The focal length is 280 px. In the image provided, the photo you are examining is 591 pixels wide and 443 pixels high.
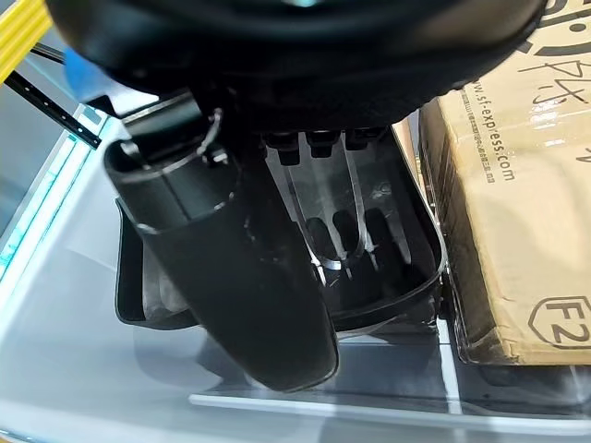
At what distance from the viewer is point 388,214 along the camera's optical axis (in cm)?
20.3

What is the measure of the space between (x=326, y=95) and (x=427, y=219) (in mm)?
147

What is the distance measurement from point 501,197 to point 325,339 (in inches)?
5.51

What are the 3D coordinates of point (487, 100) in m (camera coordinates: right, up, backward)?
(0.130, 0.088, -0.188)

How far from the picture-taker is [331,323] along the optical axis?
0.095m

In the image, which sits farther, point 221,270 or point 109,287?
point 109,287

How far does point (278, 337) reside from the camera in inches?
3.17

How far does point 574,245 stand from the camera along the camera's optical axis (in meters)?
0.137

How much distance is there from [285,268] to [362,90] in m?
0.046

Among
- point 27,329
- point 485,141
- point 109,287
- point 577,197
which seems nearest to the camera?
point 577,197

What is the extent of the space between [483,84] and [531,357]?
0.175 m

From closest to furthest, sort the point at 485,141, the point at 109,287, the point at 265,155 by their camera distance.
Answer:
the point at 265,155 → the point at 485,141 → the point at 109,287

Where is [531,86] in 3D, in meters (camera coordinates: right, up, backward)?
(0.155, 0.094, -0.180)

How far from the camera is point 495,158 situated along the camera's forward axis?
170 millimetres

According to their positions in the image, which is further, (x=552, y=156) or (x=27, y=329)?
(x=27, y=329)

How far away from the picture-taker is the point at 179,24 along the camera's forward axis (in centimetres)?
4.8

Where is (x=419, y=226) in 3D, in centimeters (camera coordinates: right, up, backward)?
(8.5, 0.3, -18.9)

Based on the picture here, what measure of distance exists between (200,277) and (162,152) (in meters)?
0.030

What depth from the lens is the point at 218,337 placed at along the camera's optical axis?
0.257 ft

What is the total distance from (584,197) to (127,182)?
0.671 feet

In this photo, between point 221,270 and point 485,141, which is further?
point 485,141

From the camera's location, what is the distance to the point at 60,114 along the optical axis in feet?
2.748

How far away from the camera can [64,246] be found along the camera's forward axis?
29.8 cm
